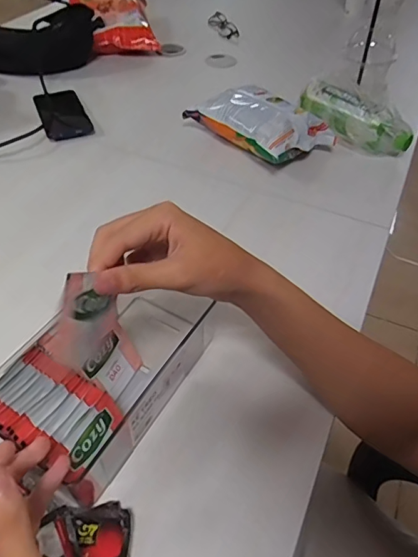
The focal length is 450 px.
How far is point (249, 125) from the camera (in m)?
0.689
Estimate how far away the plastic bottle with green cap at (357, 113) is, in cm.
72.8
